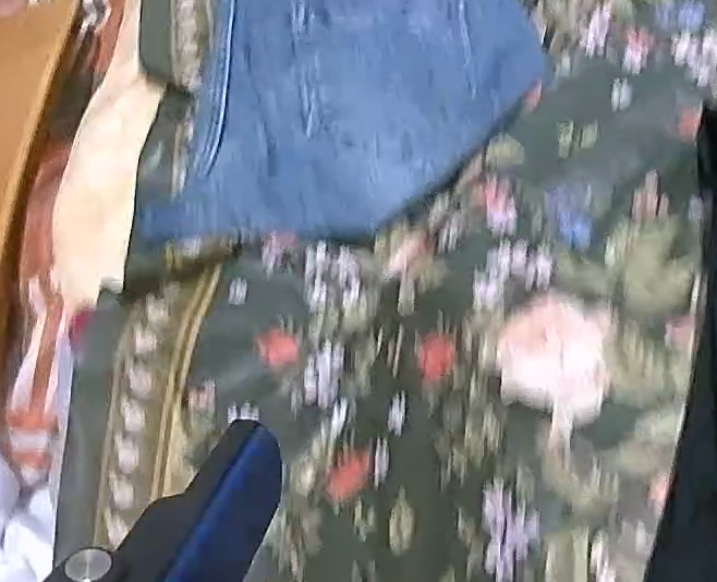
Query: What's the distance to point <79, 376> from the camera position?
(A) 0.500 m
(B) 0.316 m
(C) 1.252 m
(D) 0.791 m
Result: B
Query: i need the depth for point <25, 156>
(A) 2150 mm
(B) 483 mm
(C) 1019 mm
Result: B
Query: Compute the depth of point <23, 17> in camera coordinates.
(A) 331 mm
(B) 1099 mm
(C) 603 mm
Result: C
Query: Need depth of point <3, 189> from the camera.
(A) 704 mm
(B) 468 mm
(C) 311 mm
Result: B
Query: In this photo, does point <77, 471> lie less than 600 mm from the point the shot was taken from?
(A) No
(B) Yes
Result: B
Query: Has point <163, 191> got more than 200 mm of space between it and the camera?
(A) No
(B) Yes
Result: B
